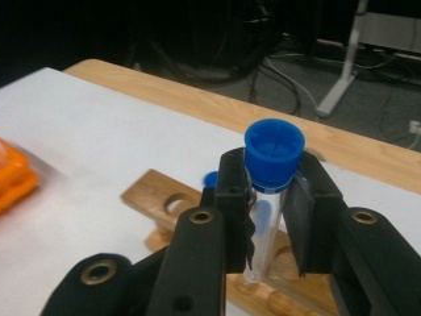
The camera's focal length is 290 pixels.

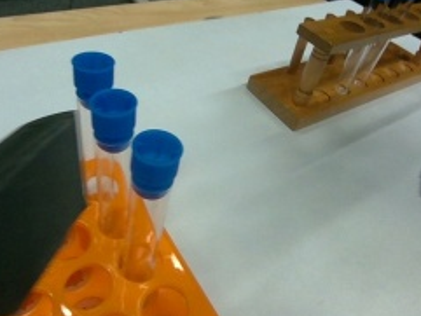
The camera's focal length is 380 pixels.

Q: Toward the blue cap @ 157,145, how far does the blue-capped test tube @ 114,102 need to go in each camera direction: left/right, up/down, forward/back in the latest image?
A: Right by 0.018 metres, down by 0.014 metres and back by 0.014 metres
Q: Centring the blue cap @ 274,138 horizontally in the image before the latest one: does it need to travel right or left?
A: Left
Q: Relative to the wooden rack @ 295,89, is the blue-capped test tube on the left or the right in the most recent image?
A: Left
